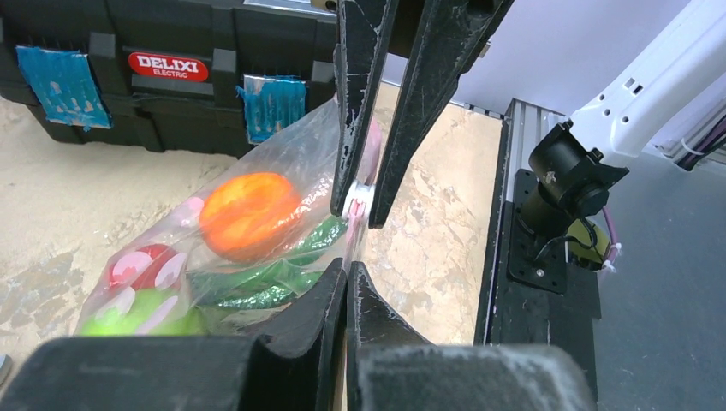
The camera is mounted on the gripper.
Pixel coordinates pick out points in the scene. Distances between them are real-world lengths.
Work out how far the spot at column 628, row 76 is from the spot at column 520, row 263. Roughly is fine.
=> roughly 0.23 m
Work out how far the spot at column 681, row 223 is from the spot at column 14, row 297. Roughly is fine.
=> roughly 0.83 m
Work out how far the spot at column 669, row 332 is from the spot at column 556, row 346. Roughly is fine.
=> roughly 0.15 m
